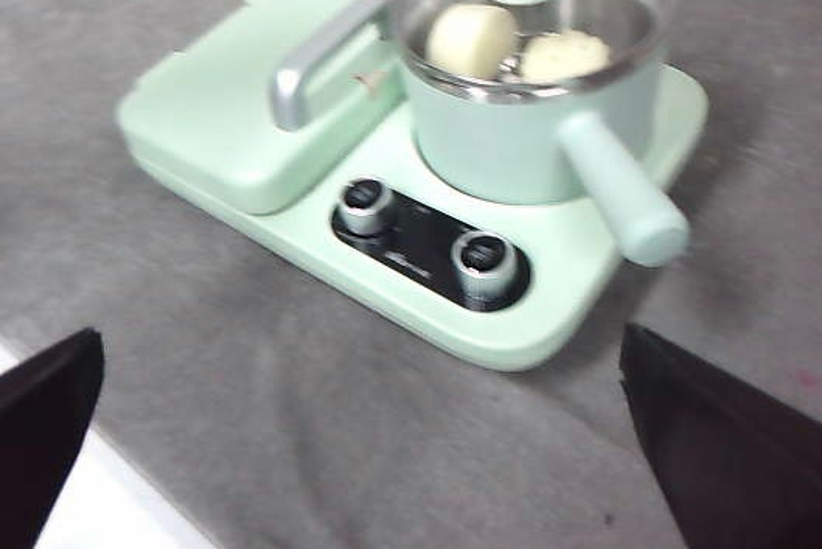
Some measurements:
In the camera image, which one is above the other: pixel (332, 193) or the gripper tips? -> pixel (332, 193)
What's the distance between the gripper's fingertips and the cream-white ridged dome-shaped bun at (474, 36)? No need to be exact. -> 33 centimetres
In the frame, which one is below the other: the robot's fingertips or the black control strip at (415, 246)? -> the robot's fingertips
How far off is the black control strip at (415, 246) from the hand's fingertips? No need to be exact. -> 29 centimetres
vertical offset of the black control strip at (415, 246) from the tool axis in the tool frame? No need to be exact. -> down: 11 centimetres
